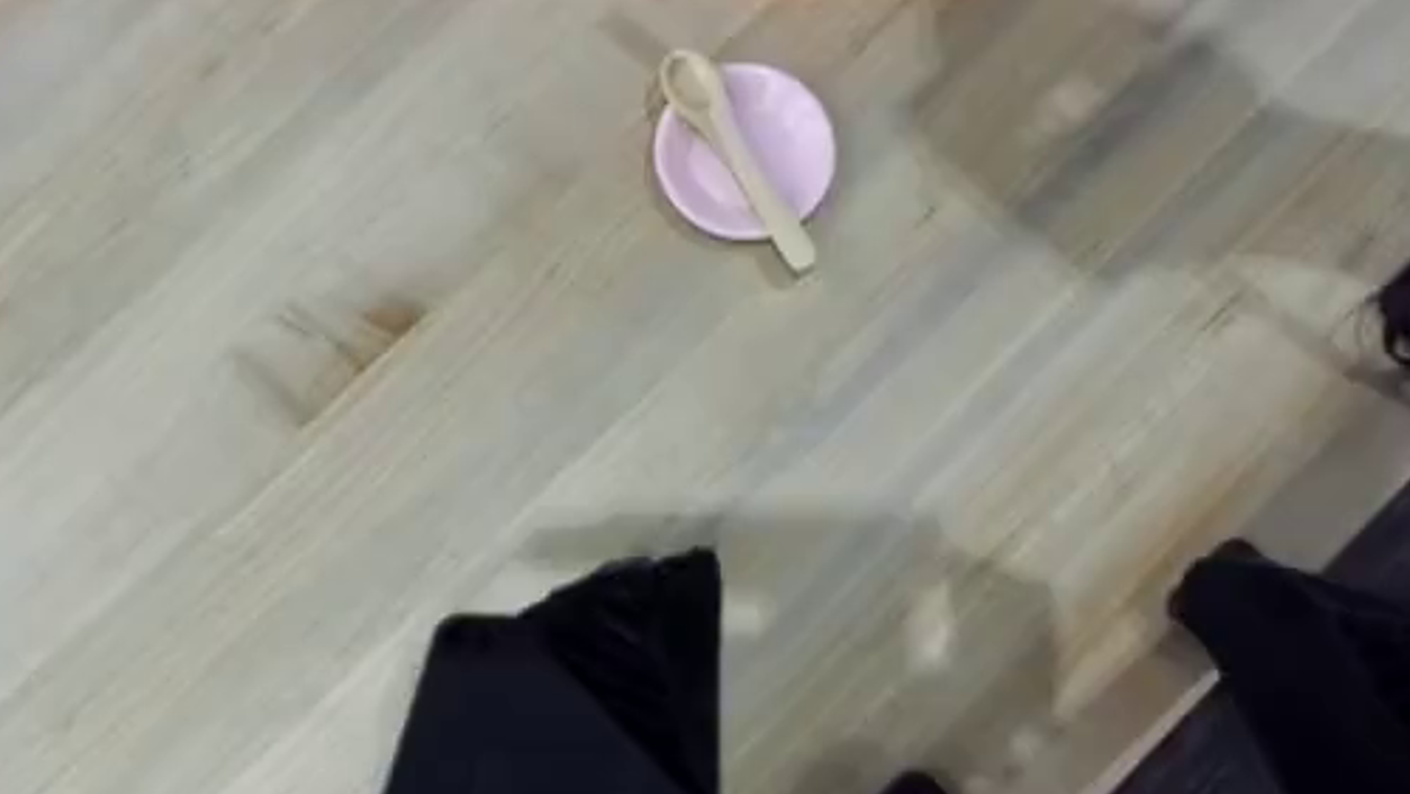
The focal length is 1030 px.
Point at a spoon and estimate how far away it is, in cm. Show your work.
Position in the image: (738, 156)
Endpoints: (673, 50), (796, 273)
Apparent span = √((796 − 673)² + (273 − 50)²) = 255 px
Actual span ≈ 11.4 cm
Distance from the camera = focal length × actual span / apparent span = 1030 × 11.4 / 255 = 46.0 cm
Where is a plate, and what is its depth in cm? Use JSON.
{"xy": [789, 131], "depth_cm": 45.5}
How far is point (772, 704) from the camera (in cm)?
44.4
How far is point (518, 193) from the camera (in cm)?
45.4
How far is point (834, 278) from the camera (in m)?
0.459
